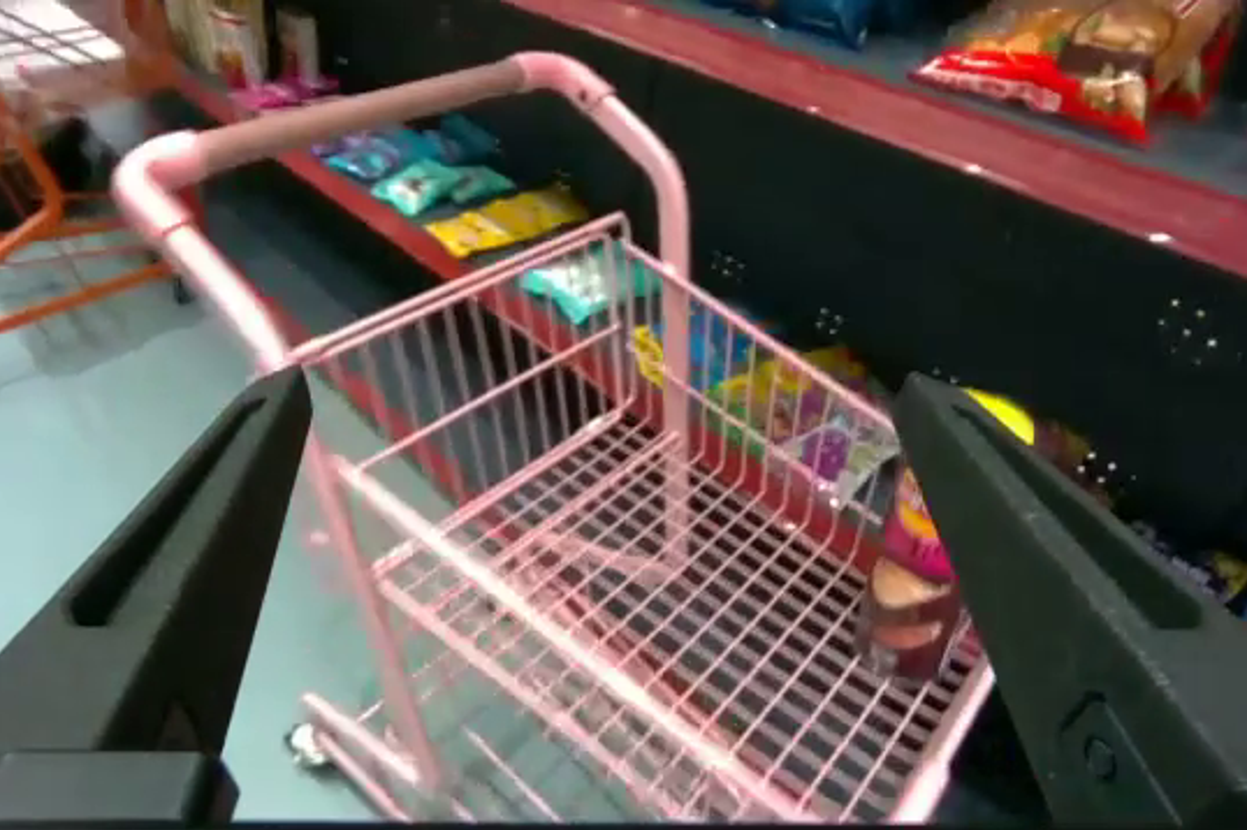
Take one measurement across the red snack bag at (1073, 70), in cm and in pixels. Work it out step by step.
Real size ≈ 23.5 cm
Edges: (916, 70), (1220, 70)
Size in pixels = 1220 - 916 = 304 px
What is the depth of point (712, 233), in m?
1.083
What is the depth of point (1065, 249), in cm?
76.6
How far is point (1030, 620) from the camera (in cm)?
9.4
